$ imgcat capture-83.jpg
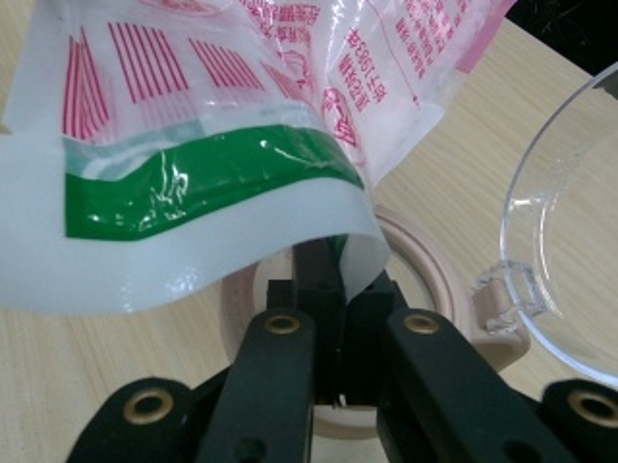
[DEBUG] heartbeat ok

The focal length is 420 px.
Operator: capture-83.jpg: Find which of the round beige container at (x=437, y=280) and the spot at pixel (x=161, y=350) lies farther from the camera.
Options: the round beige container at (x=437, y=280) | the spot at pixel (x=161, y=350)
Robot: the spot at pixel (x=161, y=350)
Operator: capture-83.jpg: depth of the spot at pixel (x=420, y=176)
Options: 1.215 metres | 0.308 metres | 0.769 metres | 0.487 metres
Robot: 0.308 metres
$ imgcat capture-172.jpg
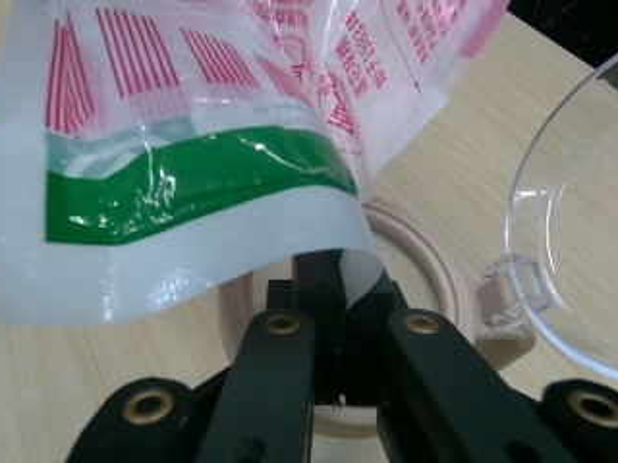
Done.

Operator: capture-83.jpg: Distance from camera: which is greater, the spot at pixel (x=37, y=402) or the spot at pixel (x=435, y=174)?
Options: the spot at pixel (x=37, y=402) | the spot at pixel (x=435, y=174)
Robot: the spot at pixel (x=435, y=174)
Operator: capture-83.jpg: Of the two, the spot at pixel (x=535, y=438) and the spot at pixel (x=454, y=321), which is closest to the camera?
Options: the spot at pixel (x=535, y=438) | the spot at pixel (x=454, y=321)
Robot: the spot at pixel (x=535, y=438)
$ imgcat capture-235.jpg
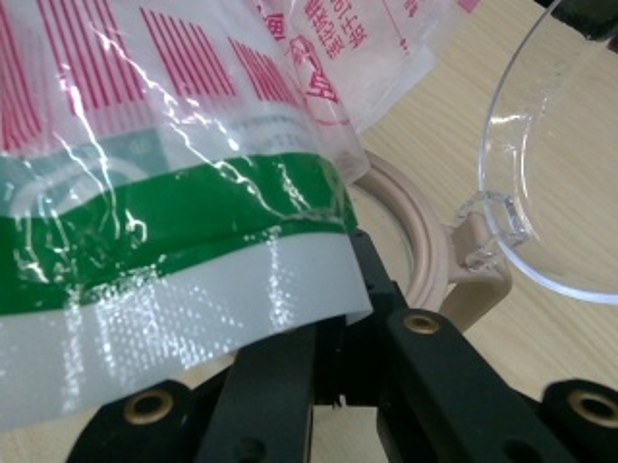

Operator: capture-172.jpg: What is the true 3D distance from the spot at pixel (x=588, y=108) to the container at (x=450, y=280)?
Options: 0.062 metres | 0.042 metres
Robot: 0.062 metres
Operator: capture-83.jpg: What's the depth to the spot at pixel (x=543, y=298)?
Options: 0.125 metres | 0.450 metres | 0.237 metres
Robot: 0.125 metres
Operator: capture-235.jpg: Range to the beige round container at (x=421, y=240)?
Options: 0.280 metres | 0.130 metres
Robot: 0.130 metres
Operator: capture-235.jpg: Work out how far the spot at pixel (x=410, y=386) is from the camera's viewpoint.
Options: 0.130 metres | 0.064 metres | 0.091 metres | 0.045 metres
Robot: 0.064 metres
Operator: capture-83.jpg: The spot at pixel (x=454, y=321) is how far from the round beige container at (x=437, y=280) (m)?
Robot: 0.015 metres
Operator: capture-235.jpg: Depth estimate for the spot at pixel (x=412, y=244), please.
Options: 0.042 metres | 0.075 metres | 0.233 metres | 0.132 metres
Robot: 0.132 metres
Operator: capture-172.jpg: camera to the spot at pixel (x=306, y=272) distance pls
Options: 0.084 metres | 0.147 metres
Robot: 0.084 metres
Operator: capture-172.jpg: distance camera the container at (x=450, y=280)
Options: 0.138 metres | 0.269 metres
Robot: 0.138 metres
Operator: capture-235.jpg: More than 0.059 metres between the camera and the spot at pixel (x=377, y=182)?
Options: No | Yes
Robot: Yes
